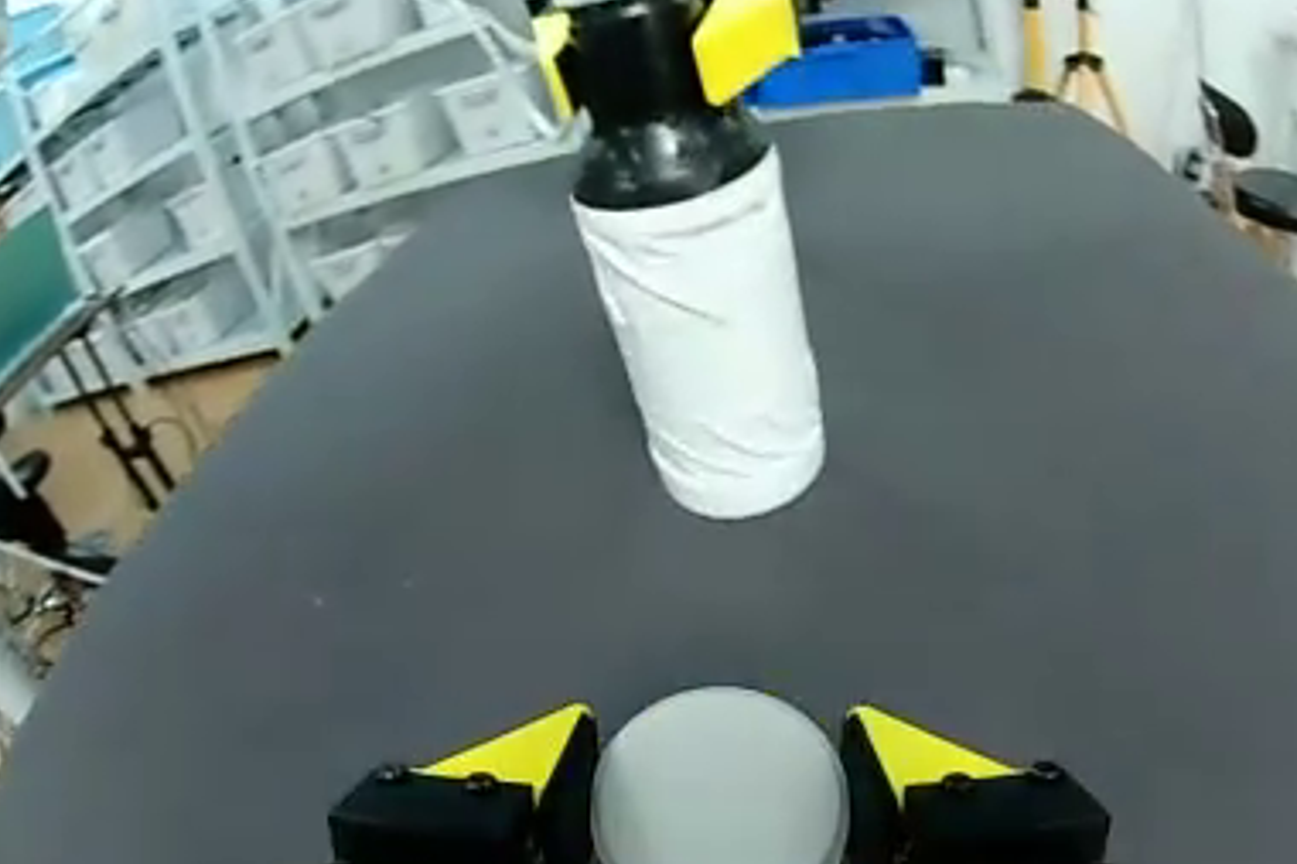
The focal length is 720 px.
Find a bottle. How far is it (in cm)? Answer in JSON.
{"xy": [684, 223], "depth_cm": 18.5}
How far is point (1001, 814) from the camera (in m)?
0.075
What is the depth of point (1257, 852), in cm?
12.5
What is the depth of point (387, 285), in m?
0.542
